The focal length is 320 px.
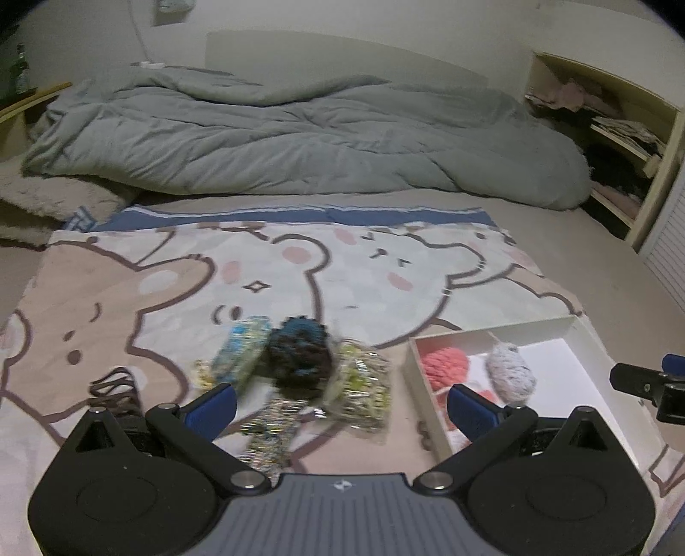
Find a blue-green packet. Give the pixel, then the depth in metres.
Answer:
(241, 355), 0.284 metres

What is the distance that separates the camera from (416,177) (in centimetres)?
77.7

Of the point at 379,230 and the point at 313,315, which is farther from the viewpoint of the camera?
the point at 379,230

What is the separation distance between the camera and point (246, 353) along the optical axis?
287mm

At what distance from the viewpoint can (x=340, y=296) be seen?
0.456 metres

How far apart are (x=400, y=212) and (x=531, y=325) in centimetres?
39.3

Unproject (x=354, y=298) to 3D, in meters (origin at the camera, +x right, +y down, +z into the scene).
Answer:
(0.018, -0.021, 0.459)

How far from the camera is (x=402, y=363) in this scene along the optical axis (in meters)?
0.382

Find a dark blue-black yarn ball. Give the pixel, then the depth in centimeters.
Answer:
(299, 357), 30.7 centimeters

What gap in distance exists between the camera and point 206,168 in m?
0.606

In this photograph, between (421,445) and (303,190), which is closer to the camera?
(421,445)

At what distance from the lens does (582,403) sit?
0.356 m

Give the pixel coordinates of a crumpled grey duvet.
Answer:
(299, 137)

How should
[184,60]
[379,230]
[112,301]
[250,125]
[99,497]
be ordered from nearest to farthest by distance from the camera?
[99,497], [112,301], [379,230], [250,125], [184,60]

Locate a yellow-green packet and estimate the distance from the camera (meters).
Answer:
(359, 385), 0.311 meters

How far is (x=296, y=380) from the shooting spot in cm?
31.1

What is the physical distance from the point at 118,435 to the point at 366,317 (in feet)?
1.254

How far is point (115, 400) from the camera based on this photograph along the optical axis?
252 millimetres

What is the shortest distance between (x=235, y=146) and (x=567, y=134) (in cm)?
137.4

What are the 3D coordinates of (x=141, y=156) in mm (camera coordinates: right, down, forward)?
(-419, -326, 512)

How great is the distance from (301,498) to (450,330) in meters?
0.417
